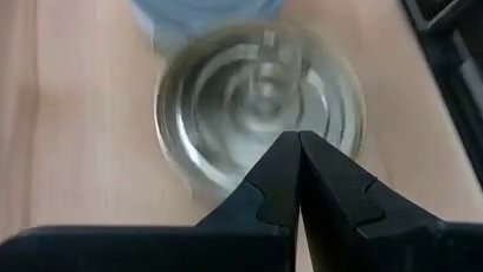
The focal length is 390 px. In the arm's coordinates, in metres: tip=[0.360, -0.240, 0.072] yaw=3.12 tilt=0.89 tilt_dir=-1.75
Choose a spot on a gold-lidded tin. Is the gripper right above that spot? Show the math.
Gold-lidded tin: at (257, 82)
Spot straight below the gripper: (257, 209)
Offset right in the picture ≈ -0.007 m
Offset up in the picture ≈ 0.043 m
Picture right, in the arm's axes = (cos(yaw), sin(yaw)) = (cos(3.12), sin(3.12)) = (-1.000, 0.022)
Picture up, in the arm's axes = (-sin(yaw), cos(yaw)) = (-0.022, -1.000)
Move = offset right * picture right + offset up * picture up = -0.007 * (-1.000, 0.022) + 0.043 * (-0.022, -1.000) = (0.006, -0.043) m
Target = tip + move = (0.360, -0.240) + (0.006, -0.043) = (0.366, -0.283) m
Length of the move = sqrt(0.006^2 + (-0.043)^2) = 0.043 m
Lined up (within 0.02 m)? 0.043 >= 0.02, so no
